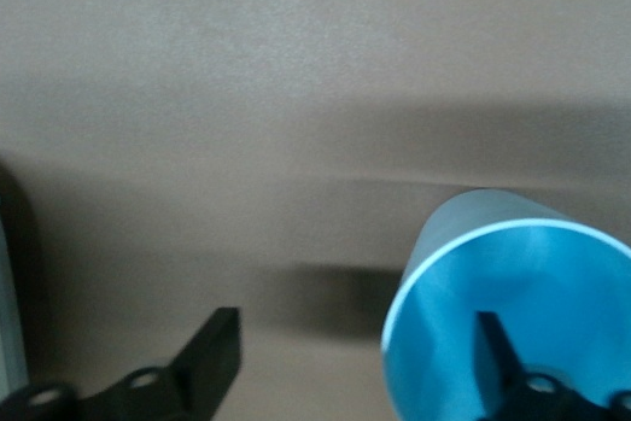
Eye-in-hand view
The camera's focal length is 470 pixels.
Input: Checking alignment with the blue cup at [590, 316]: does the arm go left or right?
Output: Right
